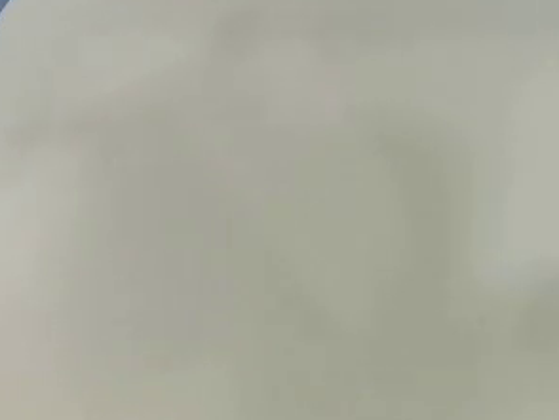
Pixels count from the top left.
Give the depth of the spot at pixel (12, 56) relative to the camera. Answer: The camera is 23.8 in from the spot at pixel (12, 56).
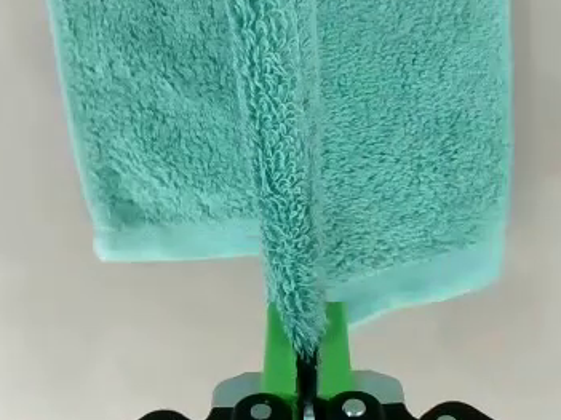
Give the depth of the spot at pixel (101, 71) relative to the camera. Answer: The camera is 8.5 in from the spot at pixel (101, 71).
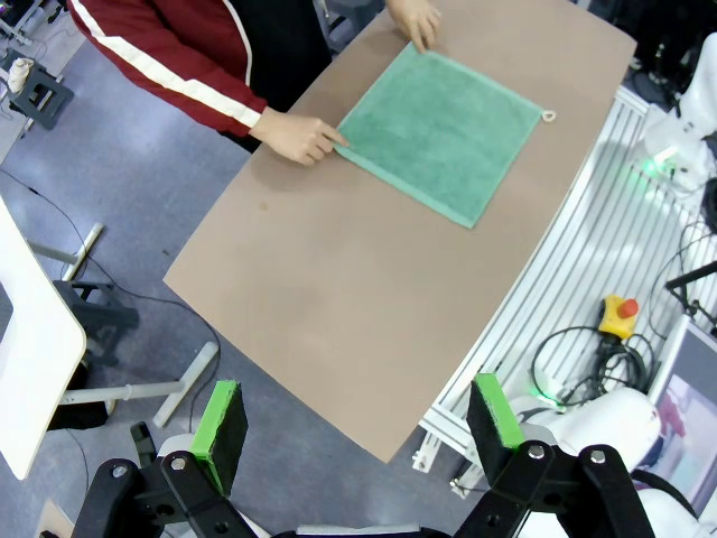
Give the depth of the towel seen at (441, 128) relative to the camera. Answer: The camera is 31.3 in from the towel seen at (441, 128).
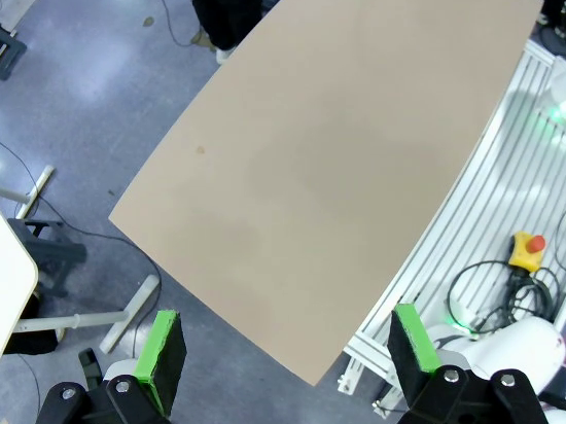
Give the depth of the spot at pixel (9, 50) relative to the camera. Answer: The camera is 84.1 in from the spot at pixel (9, 50).
